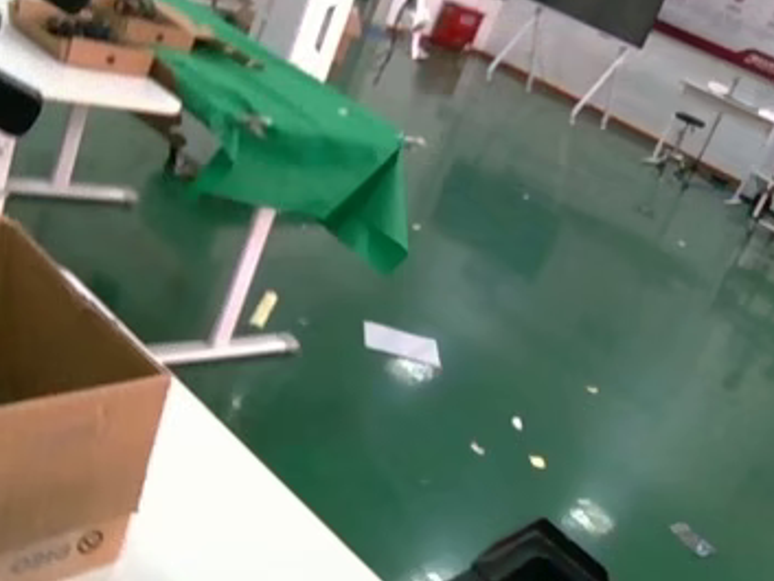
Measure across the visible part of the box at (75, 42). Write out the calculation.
Physical span ~ 28.5 cm
Edges: (11, 12), (144, 74)
Apparent span = sqrt((144 - 11)**2 + (74 - 12)**2) = 147 px
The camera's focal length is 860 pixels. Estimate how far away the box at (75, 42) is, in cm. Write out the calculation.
Depth = focal length * physical span / apparent span = 860 * 28.5 / 147 = 166.7 cm
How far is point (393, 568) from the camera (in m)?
1.82
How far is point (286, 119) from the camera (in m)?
1.92
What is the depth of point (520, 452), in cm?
247.3
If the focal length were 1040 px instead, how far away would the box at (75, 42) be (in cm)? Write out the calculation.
Depth = focal length * physical span / apparent span = 1040 * 28.5 / 147 = 201.6 cm
